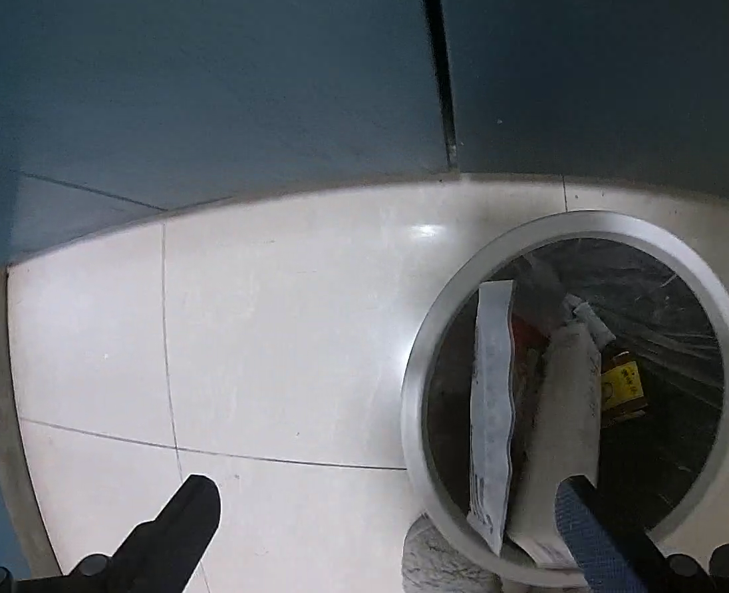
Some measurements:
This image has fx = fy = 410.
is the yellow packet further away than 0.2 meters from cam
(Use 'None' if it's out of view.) yes
